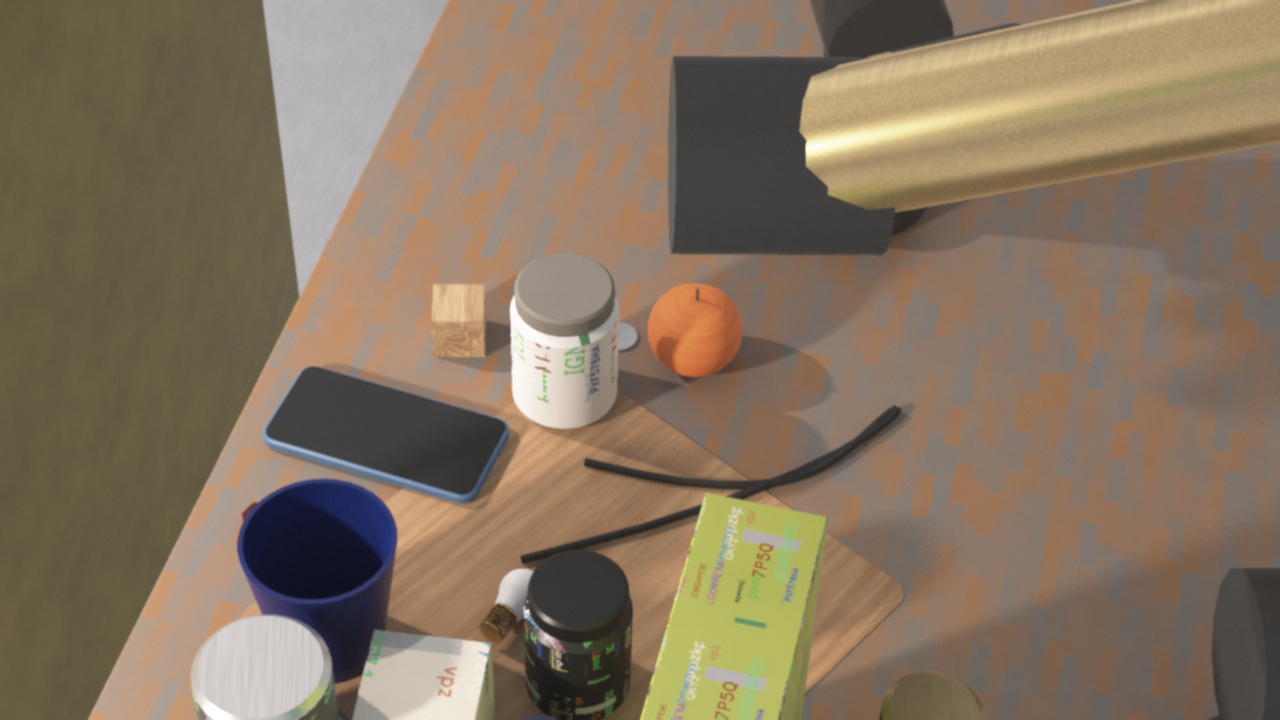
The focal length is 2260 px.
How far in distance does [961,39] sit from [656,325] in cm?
47.1

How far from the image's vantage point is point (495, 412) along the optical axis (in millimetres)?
1463

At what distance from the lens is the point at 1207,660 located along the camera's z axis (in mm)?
1342

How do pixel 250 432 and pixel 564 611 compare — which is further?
pixel 250 432

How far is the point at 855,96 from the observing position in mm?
1027

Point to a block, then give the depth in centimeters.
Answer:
[458, 320], 147.1 centimeters

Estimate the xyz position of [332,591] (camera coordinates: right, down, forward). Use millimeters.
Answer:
(-184, 138, 1349)

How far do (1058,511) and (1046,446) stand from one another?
0.054 m

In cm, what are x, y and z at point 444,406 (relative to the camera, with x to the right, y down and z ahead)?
(-12.6, 3.0, 145.3)

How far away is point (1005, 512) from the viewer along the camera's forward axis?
4.645ft

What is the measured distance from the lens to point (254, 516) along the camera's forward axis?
1.279m

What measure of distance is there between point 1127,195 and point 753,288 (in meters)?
0.290

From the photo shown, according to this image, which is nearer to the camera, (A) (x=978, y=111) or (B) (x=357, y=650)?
(A) (x=978, y=111)

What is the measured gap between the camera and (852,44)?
57.31 inches

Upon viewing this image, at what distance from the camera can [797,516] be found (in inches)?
44.43

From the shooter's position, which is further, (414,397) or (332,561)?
(414,397)

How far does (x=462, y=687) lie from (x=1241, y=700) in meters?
0.410

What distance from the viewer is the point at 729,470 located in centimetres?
143.3
